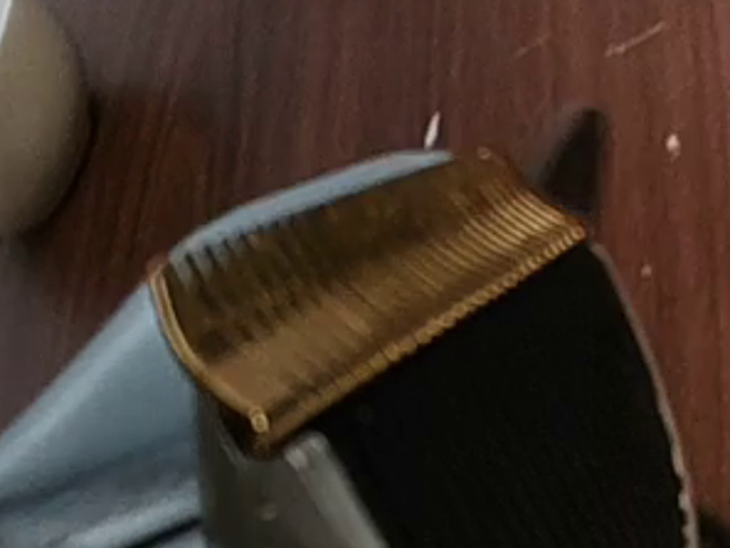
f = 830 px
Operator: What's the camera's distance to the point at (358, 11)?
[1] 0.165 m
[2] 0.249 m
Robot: 2
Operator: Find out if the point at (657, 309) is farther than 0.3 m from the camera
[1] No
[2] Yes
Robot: 1
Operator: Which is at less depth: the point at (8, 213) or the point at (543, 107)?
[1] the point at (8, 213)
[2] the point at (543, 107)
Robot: 2
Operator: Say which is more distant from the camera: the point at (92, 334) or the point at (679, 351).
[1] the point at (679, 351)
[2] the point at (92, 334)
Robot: 2
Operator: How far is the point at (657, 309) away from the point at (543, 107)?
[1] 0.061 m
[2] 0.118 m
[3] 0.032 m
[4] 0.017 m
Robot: 1
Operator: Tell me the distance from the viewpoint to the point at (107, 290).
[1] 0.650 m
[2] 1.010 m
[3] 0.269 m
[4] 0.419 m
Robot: 3
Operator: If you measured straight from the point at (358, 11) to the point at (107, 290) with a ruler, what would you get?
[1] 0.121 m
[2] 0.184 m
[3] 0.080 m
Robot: 1
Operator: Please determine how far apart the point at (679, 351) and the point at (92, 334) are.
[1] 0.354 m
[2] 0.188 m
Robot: 2
